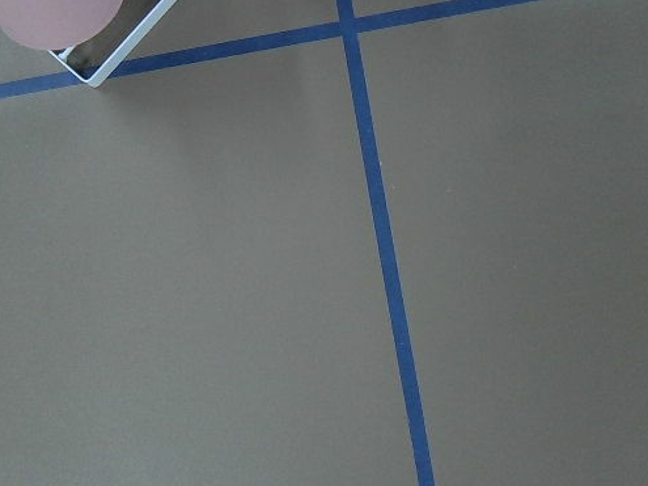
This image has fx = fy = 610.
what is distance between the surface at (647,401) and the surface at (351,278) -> Approximately 198 mm.
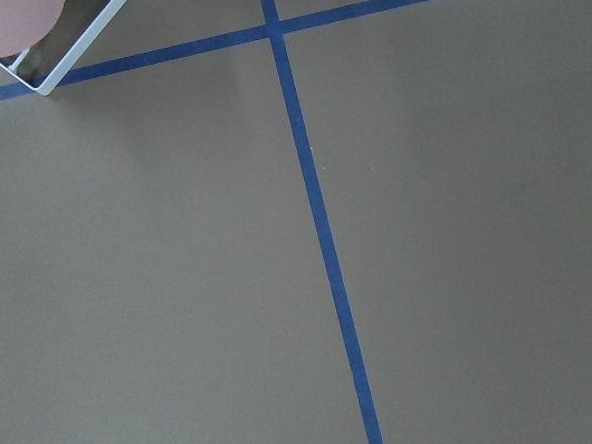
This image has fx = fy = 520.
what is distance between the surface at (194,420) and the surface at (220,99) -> Approximately 228 mm.
